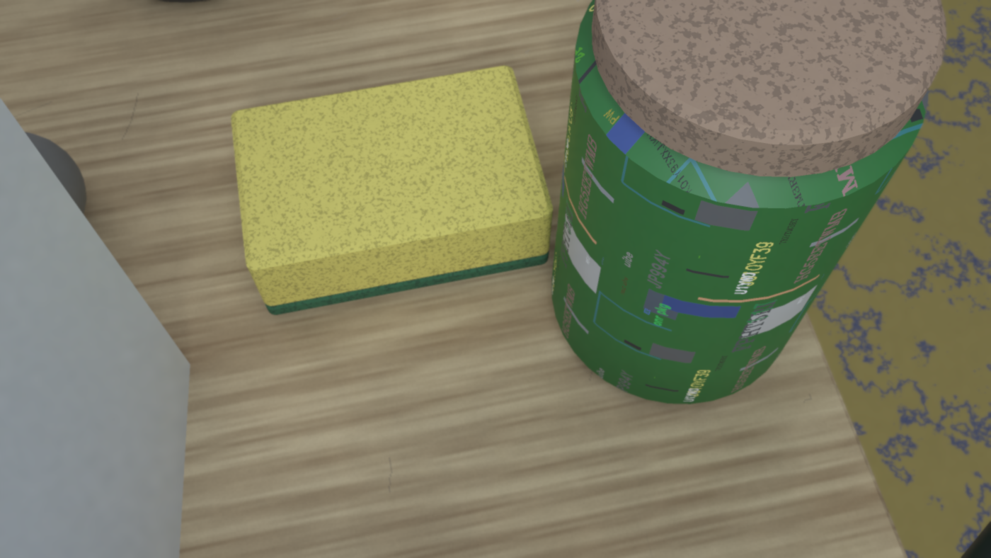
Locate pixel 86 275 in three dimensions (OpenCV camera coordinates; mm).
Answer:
(-100, -1, 235)

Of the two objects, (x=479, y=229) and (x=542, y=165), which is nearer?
(x=479, y=229)

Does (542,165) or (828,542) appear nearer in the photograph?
(828,542)

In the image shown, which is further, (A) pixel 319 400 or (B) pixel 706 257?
(A) pixel 319 400

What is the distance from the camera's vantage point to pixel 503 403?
31.1 centimetres

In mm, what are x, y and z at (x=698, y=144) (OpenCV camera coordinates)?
(42, -28, 196)

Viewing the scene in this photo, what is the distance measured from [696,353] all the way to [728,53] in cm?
9.9

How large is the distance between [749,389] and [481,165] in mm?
114

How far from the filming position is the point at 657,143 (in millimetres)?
206

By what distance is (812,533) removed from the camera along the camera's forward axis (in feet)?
0.953

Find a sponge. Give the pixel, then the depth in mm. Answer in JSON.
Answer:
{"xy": [389, 189], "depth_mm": 309}

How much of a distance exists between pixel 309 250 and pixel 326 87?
10.0 cm

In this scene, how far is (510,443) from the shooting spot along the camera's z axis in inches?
11.98

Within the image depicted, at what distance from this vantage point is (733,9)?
0.667 ft

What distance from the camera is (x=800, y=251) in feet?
0.731

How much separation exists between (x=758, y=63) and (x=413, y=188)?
140 mm

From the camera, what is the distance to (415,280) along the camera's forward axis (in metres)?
0.326

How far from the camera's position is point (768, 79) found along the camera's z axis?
7.64 inches
